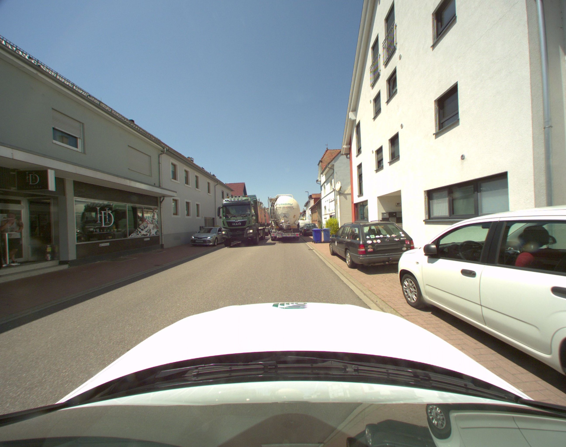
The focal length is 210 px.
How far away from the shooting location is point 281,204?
16.4 metres

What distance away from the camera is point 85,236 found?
881cm

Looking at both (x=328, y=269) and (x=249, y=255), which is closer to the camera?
(x=328, y=269)

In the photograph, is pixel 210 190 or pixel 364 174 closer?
pixel 364 174

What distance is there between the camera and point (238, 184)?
41874mm

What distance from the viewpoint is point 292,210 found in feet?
54.0

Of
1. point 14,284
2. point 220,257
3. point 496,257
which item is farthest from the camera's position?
point 220,257

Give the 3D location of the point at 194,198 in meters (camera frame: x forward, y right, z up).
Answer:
(19.60, -8.52, 2.13)

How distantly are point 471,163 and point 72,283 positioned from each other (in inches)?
461

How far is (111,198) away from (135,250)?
9.96 feet

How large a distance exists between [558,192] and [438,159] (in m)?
3.08

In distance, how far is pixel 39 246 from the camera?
8.09 m

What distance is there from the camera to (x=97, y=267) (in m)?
8.41

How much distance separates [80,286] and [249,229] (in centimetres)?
989

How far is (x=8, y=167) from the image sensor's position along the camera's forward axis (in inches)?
251

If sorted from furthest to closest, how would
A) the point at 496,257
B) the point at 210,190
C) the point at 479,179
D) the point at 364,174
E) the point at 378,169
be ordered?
the point at 210,190 > the point at 364,174 > the point at 378,169 > the point at 479,179 > the point at 496,257

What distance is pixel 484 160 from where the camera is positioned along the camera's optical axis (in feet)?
17.6

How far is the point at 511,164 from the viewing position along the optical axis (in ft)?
15.5

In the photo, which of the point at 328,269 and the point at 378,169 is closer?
the point at 328,269

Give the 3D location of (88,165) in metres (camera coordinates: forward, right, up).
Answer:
(9.02, -8.45, 2.37)

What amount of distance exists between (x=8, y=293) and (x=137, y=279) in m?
2.63

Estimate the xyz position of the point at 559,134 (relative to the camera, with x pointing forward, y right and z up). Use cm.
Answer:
(432, 556, 176)

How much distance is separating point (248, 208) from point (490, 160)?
44.9 feet
